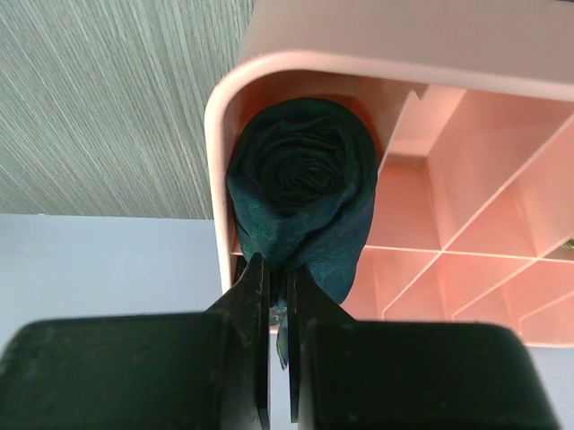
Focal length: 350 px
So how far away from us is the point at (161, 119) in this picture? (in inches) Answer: 8.4
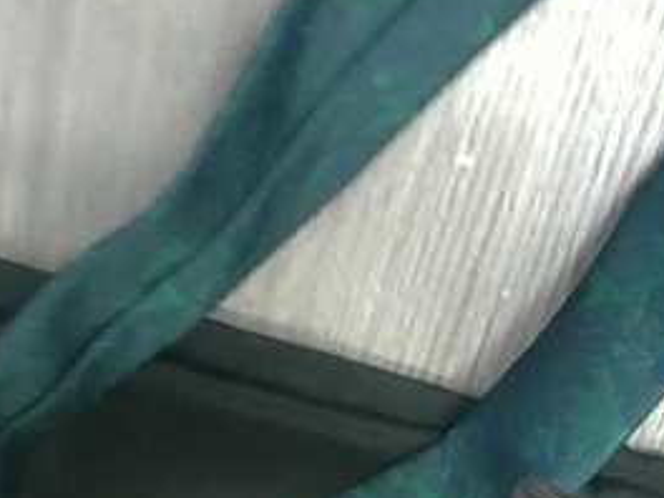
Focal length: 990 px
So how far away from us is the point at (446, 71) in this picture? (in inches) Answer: 8.9
